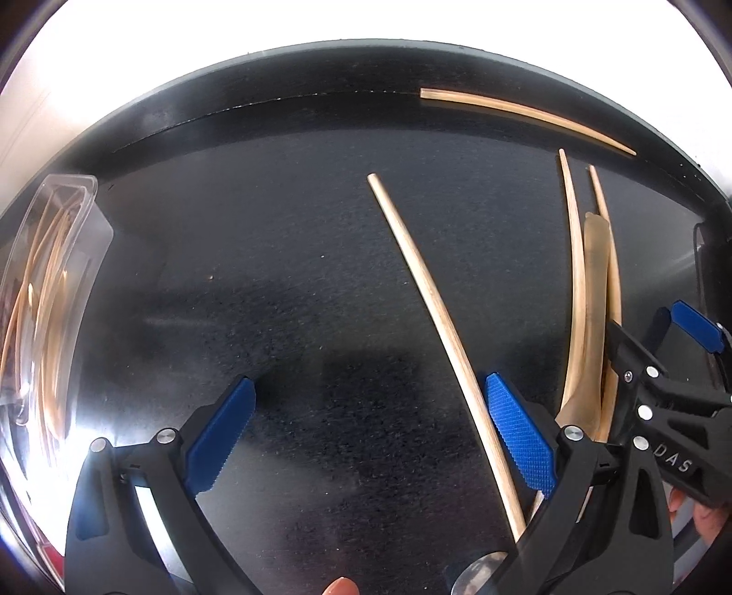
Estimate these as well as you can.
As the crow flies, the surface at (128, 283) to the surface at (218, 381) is 103 mm.
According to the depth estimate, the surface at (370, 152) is 160 mm from the camera.
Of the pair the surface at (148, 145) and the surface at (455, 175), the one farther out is the surface at (148, 145).
